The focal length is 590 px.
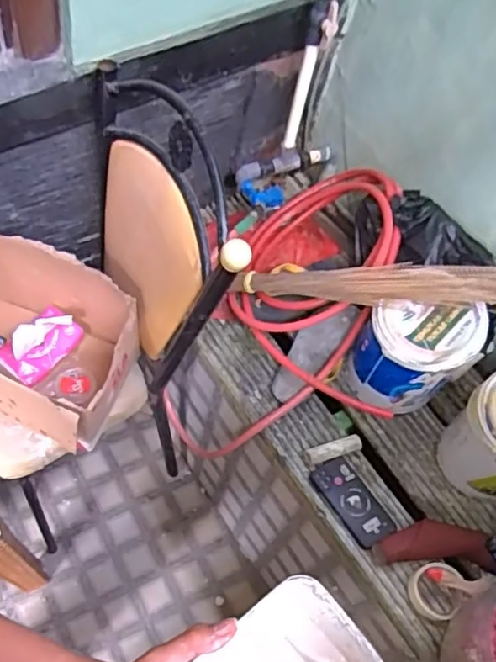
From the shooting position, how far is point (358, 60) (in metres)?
1.347

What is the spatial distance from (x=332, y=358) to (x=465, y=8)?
0.553 metres

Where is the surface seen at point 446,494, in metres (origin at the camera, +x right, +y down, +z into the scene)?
(0.369, 0.319, 1.142)

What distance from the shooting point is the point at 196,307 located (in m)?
0.993

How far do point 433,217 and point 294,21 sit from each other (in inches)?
16.61

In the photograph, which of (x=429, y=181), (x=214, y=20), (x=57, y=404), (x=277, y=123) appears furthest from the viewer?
(x=277, y=123)

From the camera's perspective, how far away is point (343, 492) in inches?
42.83

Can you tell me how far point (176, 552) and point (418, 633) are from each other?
735mm

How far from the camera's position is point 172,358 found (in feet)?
3.785

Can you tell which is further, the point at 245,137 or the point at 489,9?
the point at 245,137

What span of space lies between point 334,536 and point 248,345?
425 millimetres

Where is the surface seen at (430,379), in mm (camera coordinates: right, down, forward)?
(312, 102, 1106)

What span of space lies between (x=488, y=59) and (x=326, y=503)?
742mm

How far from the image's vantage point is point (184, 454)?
1.706m

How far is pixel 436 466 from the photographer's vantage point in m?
1.170

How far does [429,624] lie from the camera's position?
97.6cm

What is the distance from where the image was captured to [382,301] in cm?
110.1

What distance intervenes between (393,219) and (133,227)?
19.53 inches

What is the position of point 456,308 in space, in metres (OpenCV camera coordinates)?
(0.339, -0.017, 1.095)

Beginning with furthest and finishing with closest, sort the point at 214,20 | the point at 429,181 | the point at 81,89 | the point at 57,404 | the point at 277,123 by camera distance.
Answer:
the point at 277,123
the point at 429,181
the point at 214,20
the point at 81,89
the point at 57,404

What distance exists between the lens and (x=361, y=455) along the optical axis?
3.801 feet

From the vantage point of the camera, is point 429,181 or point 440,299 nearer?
point 440,299
